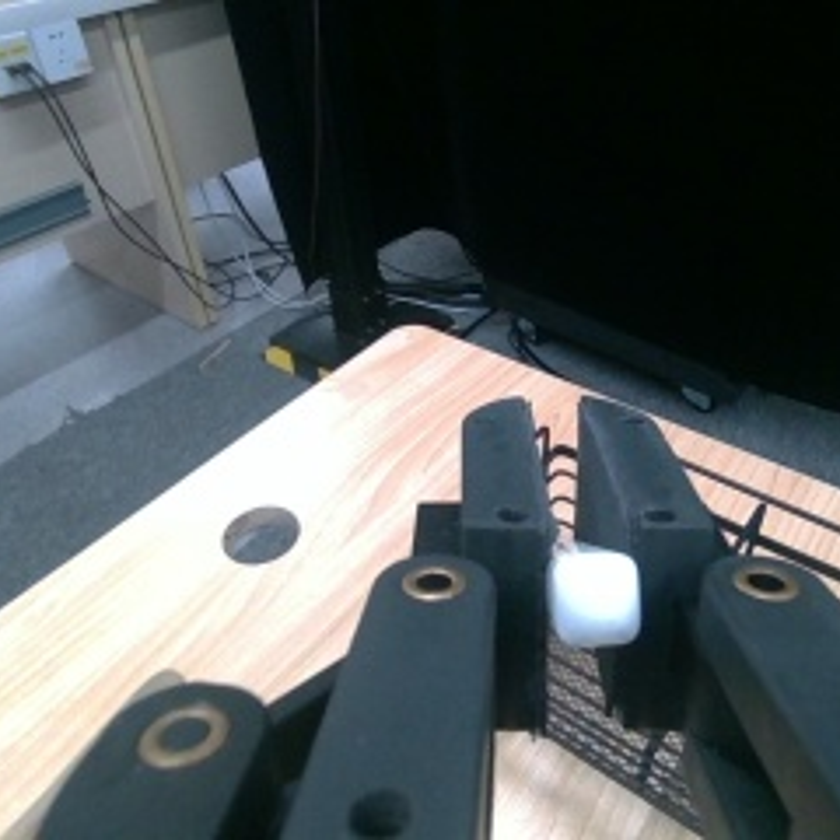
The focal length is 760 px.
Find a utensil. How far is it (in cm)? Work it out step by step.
Location: (596, 600)
Endpoints: (595, 547), (595, 649)
Size in pixels = 649 − 547 = 102 px
Physical size ≈ 1.0 cm
Distance = focal length × physical size ÷ size in pixels = 760 × 1.0 ÷ 102 = 7.5 cm
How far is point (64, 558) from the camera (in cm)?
125.1
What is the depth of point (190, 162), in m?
1.59
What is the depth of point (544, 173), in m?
1.42
